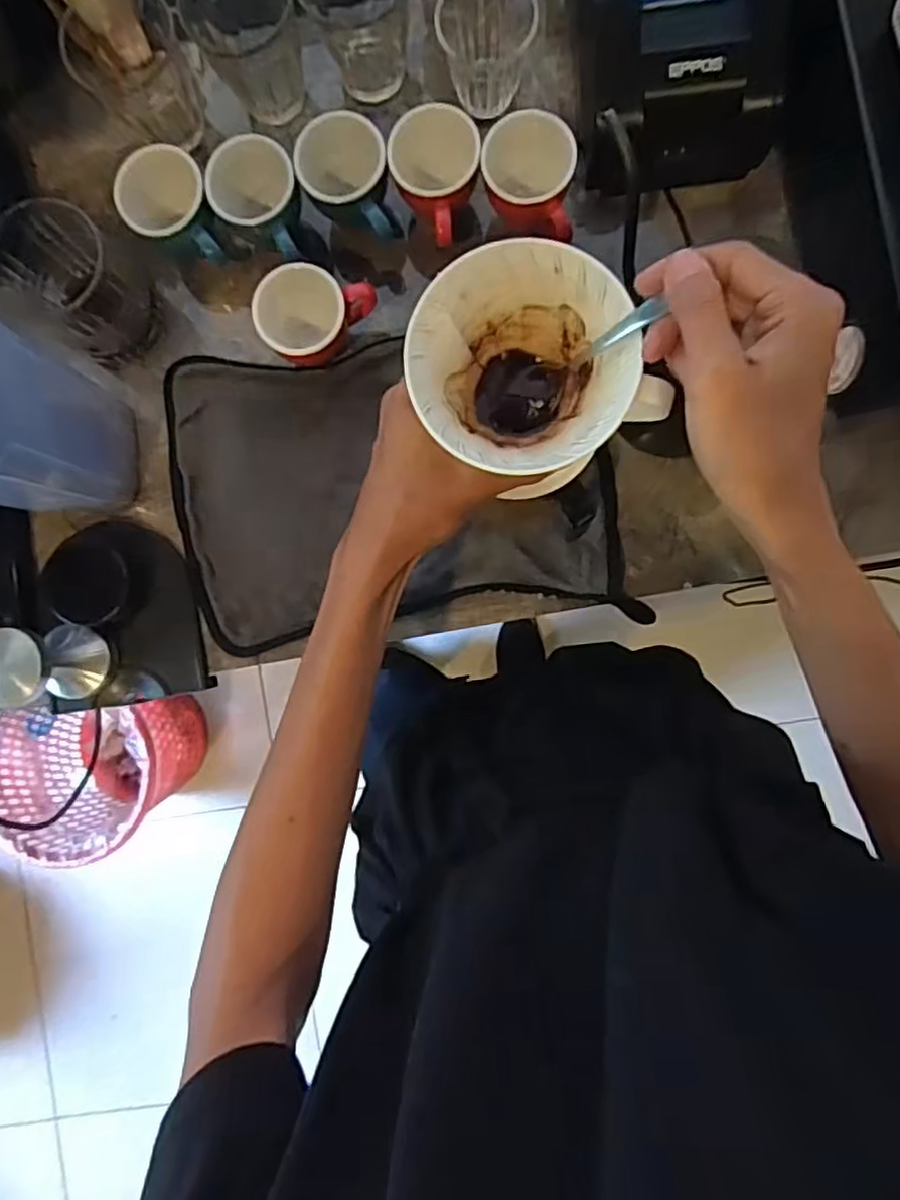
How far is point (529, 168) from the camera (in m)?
0.442
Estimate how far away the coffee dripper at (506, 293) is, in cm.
36.3
